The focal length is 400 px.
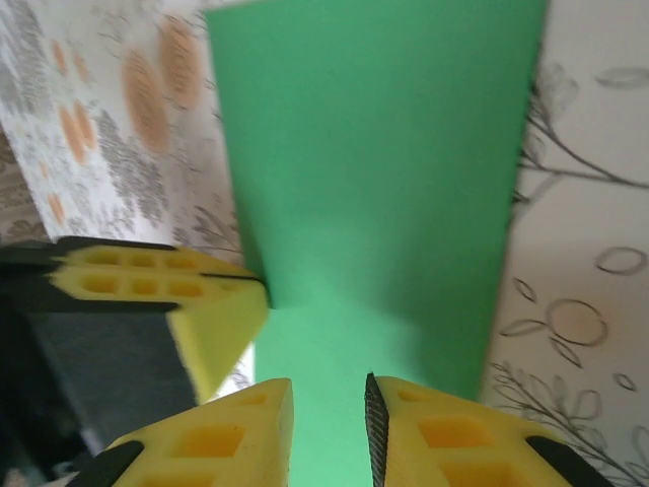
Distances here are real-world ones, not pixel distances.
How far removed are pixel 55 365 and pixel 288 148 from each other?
0.083 metres

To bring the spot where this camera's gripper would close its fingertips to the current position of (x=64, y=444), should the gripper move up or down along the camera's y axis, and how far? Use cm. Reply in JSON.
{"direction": "down", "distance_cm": 2.6}

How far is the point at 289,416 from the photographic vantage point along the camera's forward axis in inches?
3.35

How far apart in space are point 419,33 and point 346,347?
8.6 cm

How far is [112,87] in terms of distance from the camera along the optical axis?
7.44 inches

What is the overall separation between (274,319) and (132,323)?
5.5cm

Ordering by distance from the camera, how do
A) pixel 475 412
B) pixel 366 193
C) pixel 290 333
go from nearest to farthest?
pixel 475 412, pixel 366 193, pixel 290 333

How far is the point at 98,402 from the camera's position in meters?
0.108

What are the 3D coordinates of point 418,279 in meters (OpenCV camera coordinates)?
(0.021, 0.008, 0.091)

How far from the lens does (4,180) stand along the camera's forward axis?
1.948 feet

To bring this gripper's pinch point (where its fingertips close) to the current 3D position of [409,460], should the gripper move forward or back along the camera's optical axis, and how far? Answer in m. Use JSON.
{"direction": "back", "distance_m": 0.036}

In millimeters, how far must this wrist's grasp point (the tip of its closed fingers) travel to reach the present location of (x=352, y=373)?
31

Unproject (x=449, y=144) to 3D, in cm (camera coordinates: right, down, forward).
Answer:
(2.3, -1.8, 7.4)

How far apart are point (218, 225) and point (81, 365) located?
2.73 inches

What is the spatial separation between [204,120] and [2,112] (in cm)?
50.0

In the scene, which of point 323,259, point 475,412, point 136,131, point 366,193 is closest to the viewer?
point 475,412

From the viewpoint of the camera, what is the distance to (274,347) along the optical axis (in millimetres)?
157

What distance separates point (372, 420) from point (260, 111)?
0.280ft

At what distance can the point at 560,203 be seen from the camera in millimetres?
63

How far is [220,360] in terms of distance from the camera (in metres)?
0.123

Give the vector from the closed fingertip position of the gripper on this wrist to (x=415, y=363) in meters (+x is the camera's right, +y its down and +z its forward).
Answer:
(0.021, -0.005, 0.008)

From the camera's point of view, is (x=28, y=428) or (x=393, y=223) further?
(x=28, y=428)

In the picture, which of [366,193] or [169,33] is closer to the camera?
[366,193]

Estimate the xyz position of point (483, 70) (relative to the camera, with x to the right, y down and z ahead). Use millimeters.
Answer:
(26, -29, 65)

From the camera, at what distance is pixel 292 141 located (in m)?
0.106

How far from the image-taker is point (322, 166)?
101 mm
